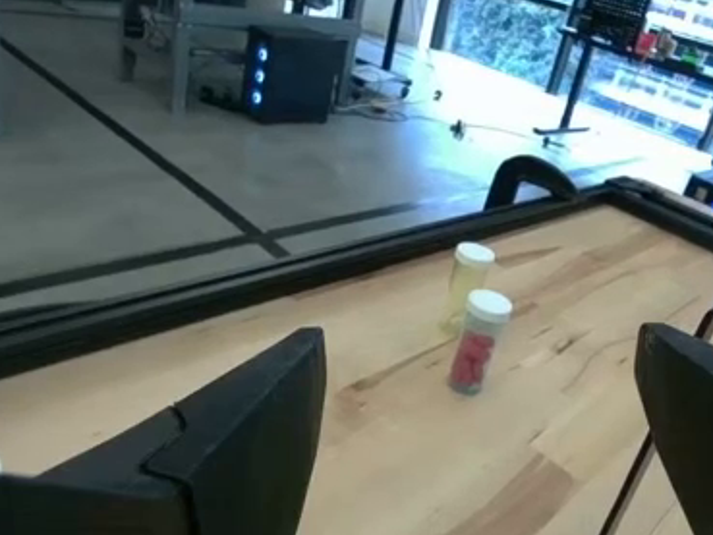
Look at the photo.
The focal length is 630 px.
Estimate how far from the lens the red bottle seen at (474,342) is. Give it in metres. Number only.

0.37

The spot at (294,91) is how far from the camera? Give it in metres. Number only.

3.27

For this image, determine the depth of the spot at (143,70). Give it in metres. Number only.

3.67

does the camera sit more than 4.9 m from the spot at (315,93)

No

